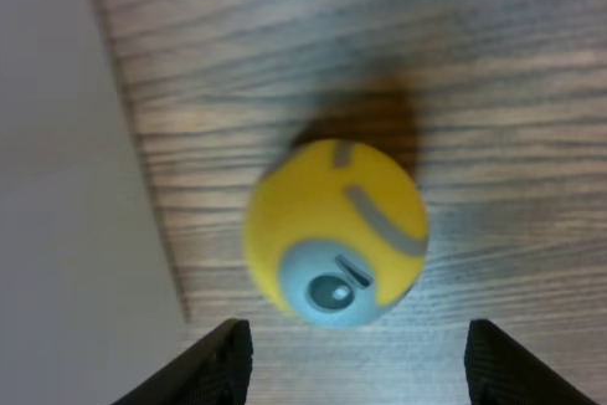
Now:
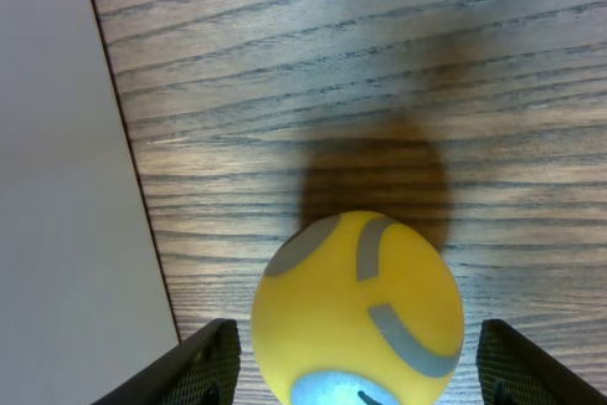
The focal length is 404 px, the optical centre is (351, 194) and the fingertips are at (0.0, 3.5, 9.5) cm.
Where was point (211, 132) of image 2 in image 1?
[201, 91]
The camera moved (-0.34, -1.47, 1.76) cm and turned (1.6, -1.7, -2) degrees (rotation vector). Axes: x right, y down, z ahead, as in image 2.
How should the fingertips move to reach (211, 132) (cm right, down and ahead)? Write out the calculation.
Match in image 1: (201, 91)
Lens distortion: small
Without the rotation = (201, 91) rotated by (-1.6, 1.7, 2) degrees = (219, 99)
Shift in y = 99 - 132 = -33 px
Pixels from centre = 99 - 194 = -95 px
Depth = (focal length × move down - pixels from centre × move ahead) / shift = (404 × (-1.47) - (-95) × 1.76) / (-33) = (-593.88 - (-167.2)) / (-33) = -426.68 / (-33) = 12.9 cm
Right of the camera = (x - centre x) × depth / focal length = (211 - 351) × 12.9 / 404 = -4.5 cm
Down from the camera = (y - centre y) × depth / focal length = (132 - 194) × 12.9 / 404 = -2.0 cm
From the fingertips = (right, down, depth) - fingertips = (-4.5, -2.0, 12.9) - (0.0, 3.5, 9.5) = (-4.5, -5.5, 3.4) cm
Between the fingers? no
